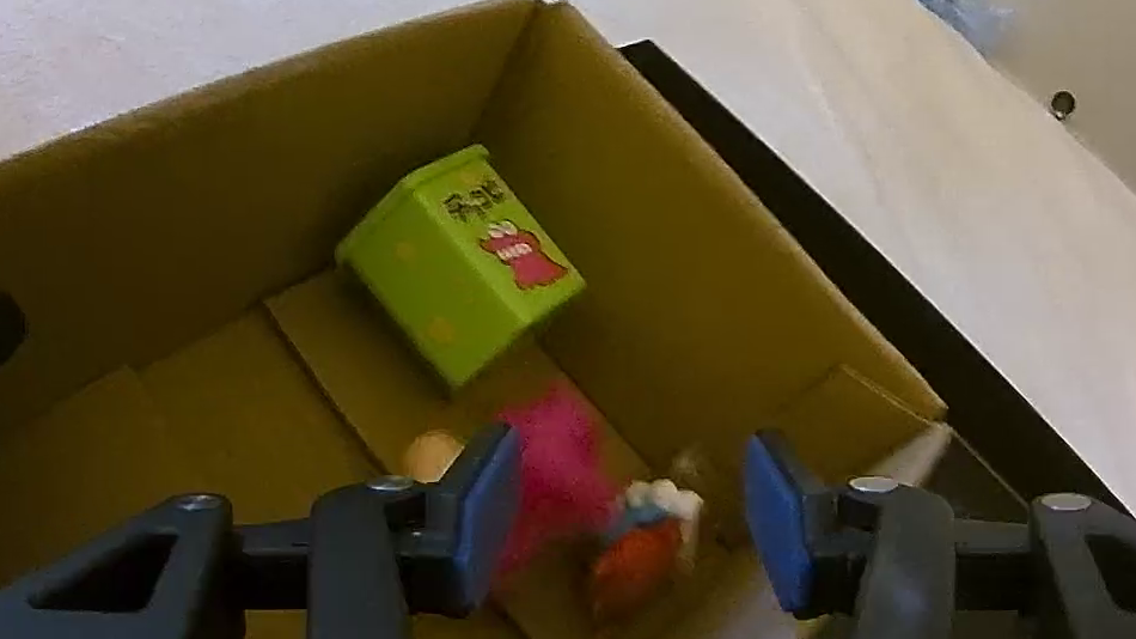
Determine the physical width of the green cube toy seen at 457,259. [cm] Answer in JSON. -> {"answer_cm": 4.5}
What's the depth of the cardboard box seen at 197,346 in this frame, in cm? Answer in JSON. -> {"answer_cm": 21.7}
What is the distance between the green cube toy seen at 457,259 and the pink toy seen at 569,497, measured point to point, in cm? Answer in JSON. -> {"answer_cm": 6.7}
Find the distance between the green cube toy seen at 457,259 and the camera. [cm] Answer in JSON. -> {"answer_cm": 21.5}
